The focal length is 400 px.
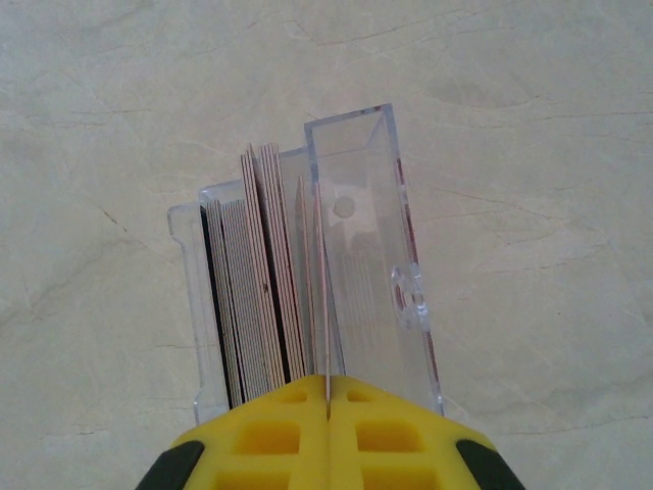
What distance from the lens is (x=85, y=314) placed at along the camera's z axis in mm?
214

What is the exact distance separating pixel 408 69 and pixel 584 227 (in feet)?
0.371

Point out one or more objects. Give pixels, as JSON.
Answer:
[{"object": "pinched card", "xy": [320, 286]}]

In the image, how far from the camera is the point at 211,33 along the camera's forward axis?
0.213 meters

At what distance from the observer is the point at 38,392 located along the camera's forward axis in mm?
216

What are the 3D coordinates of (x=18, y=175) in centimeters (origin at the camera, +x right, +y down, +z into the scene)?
(-17.0, -4.0, 22.3)

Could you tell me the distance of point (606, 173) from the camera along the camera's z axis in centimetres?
18.6

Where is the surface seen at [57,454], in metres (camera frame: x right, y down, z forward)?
(-0.142, 0.112, 0.213)

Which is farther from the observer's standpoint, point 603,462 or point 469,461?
point 603,462

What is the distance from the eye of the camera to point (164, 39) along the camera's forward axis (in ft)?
0.708

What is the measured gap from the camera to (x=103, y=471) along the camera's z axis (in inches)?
8.25

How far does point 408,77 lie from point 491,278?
0.107 metres

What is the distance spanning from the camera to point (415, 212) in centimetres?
19.6

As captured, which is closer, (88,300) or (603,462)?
(603,462)

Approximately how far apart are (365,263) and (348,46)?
0.365 ft

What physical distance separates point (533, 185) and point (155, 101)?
0.650 ft

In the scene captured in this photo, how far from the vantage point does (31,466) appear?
0.215 m

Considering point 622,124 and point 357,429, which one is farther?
point 622,124
